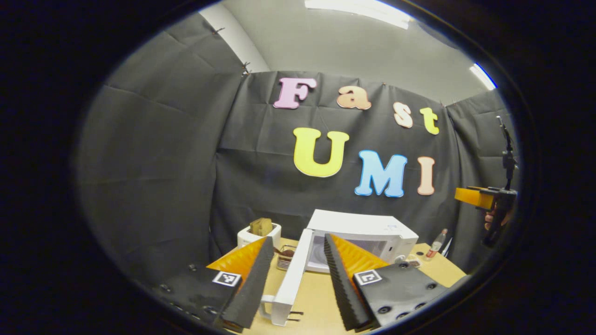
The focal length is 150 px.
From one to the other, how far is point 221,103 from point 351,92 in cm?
97.8

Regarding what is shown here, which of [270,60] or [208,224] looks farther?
[270,60]

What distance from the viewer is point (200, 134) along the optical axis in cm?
73.0

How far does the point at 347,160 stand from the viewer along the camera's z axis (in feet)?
2.945

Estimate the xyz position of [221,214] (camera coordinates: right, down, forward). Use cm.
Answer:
(-54.2, 36.1, 89.7)

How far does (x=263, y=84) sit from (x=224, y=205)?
1.086 m

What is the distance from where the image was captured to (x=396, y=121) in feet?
2.991

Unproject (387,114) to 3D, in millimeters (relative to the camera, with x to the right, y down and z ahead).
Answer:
(671, -474, 921)

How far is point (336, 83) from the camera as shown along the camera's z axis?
1.003 meters

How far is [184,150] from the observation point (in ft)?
2.069

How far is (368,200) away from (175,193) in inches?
44.76

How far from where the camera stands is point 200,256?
665mm

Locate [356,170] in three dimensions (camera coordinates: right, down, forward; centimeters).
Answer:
(35.9, 0.5, 88.5)

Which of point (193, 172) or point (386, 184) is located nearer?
point (193, 172)

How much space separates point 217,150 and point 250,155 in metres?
0.255

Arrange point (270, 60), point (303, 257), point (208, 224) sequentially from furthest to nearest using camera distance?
point (270, 60), point (208, 224), point (303, 257)

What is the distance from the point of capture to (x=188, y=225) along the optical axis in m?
0.638

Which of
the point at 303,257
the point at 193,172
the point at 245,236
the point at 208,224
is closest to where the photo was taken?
the point at 303,257

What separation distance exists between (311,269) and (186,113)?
109.1 cm

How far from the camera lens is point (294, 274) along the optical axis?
0.709 ft

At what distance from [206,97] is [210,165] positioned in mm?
515

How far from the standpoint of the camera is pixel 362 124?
3.047 feet

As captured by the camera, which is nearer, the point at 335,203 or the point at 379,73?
the point at 335,203
